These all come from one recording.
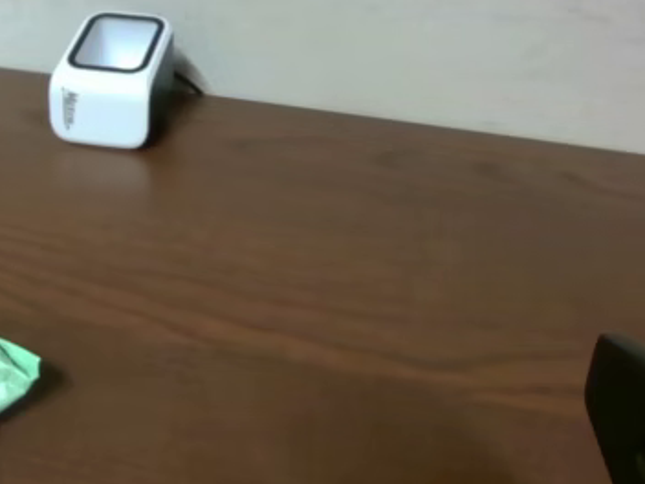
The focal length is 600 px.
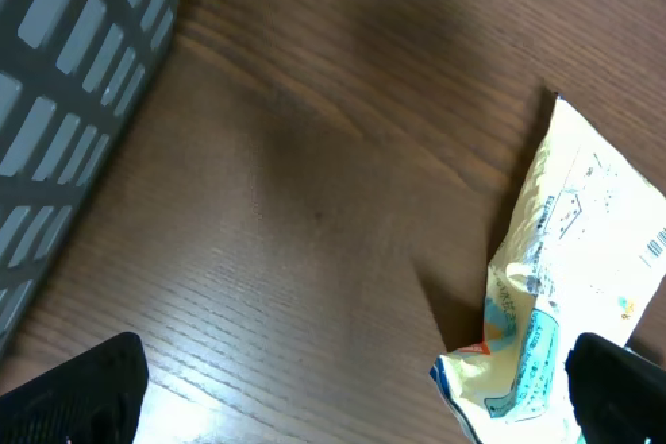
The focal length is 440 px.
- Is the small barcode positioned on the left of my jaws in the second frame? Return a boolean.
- False
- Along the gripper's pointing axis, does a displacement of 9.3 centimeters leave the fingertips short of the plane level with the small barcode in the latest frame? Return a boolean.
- True
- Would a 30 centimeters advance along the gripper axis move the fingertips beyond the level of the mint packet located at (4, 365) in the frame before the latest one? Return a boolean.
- True
